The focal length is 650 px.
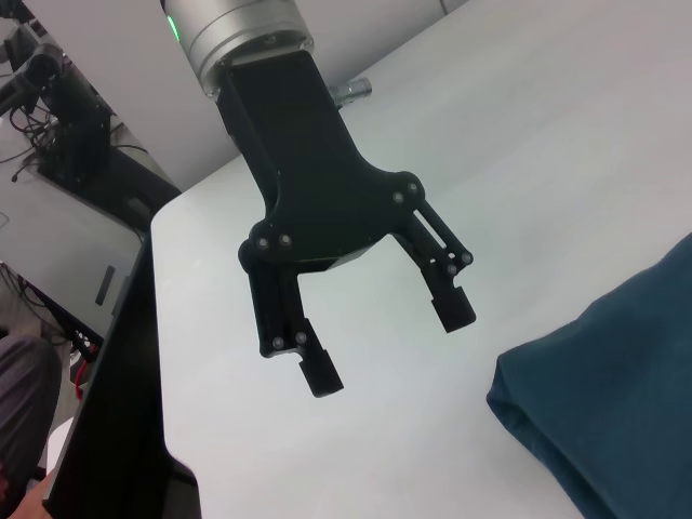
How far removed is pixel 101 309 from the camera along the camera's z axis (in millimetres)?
1951

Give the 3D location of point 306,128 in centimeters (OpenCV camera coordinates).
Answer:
(-1.8, -5.3, 25.5)

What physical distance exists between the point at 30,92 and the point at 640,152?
4.319 feet

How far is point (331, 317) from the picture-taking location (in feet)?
1.649

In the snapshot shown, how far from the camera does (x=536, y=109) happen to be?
558 millimetres

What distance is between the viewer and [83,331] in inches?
77.64

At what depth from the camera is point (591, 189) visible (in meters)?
0.456

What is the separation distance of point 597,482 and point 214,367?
338 mm

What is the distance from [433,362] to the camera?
418 mm

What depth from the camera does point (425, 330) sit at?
0.442m

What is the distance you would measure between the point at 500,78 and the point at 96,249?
4.917 ft

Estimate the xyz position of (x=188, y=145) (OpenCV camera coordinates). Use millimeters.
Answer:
(-198, -142, 794)

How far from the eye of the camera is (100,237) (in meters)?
1.830

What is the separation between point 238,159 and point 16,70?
829 mm

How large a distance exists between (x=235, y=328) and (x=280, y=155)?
1.077 ft

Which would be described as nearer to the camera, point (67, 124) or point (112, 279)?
point (67, 124)

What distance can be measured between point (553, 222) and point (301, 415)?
21.8cm

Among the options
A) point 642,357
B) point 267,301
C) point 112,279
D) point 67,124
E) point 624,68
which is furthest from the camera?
point 112,279

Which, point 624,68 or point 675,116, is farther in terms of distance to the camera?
point 624,68

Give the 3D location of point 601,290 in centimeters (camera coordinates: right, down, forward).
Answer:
(14.9, 1.6, 39.3)

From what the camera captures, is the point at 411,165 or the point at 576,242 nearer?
the point at 576,242

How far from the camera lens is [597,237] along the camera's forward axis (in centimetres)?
42.3

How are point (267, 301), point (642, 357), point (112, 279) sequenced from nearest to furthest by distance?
point (267, 301), point (642, 357), point (112, 279)
